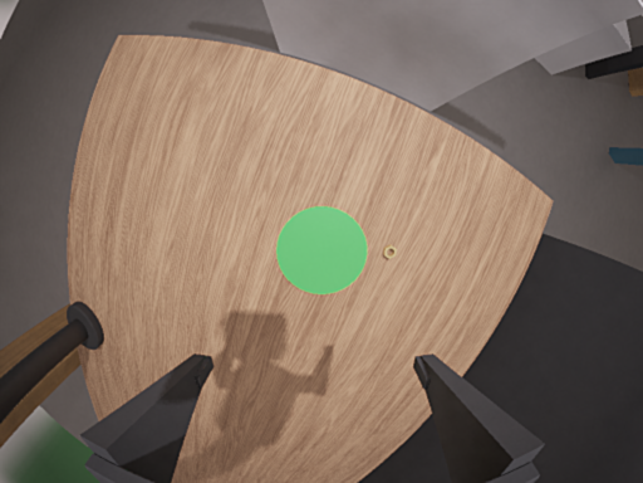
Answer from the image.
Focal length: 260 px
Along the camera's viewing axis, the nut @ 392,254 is 0.275 meters out.
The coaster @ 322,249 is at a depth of 0.274 meters.
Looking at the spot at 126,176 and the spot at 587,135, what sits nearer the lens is the spot at 126,176.
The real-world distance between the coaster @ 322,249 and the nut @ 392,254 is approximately 0.077 meters.
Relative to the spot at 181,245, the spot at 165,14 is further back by 0.521 meters.
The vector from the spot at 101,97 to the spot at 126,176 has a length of 0.135 meters.
